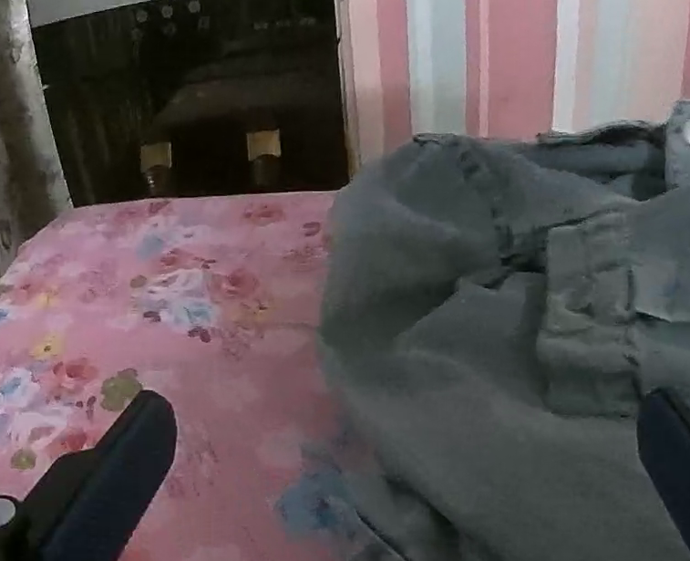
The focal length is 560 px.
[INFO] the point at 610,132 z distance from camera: 30 cm.
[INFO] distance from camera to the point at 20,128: 69 cm.
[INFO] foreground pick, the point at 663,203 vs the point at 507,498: The point at 507,498.
